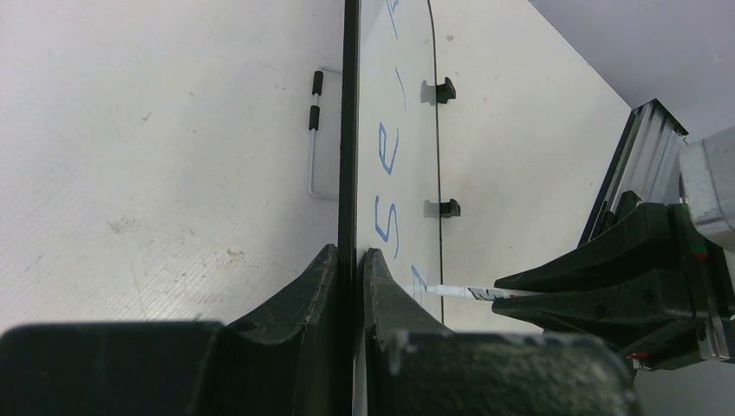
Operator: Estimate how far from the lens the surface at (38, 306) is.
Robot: 29.0 cm
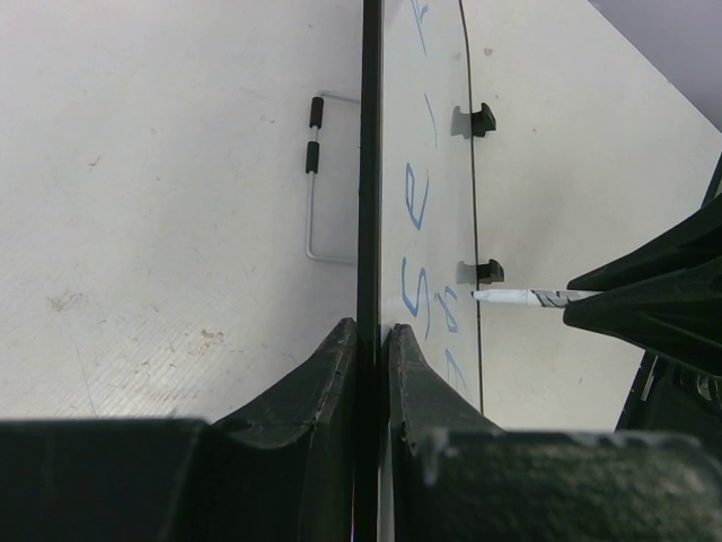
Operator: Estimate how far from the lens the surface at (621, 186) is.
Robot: 52.6 cm
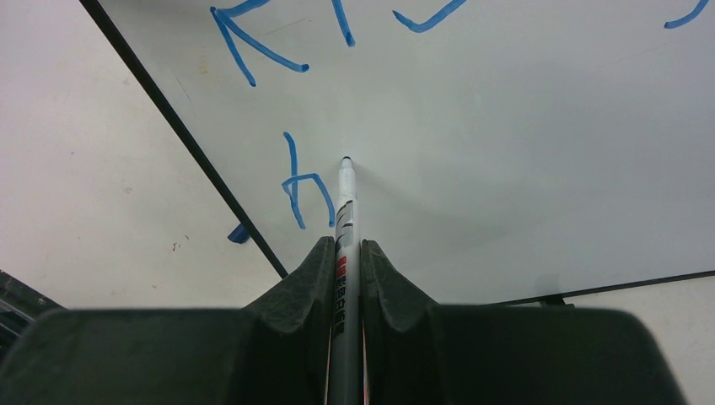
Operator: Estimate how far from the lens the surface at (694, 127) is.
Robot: 17.1 cm
